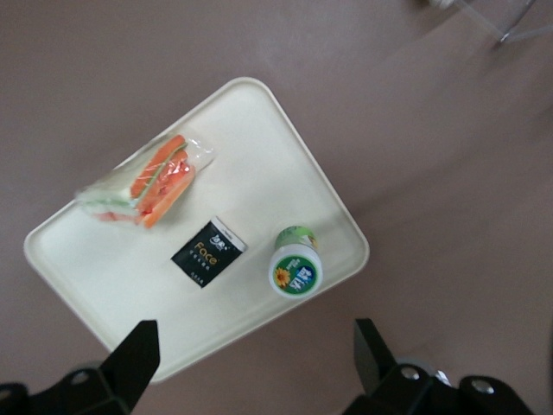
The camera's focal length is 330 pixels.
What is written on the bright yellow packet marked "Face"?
The packet marked "Face" is black, not yellow

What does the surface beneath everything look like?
It is a plain, smooth, brownish-grey surface.

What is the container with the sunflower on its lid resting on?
A white tray

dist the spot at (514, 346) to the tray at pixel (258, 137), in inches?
16.8 in

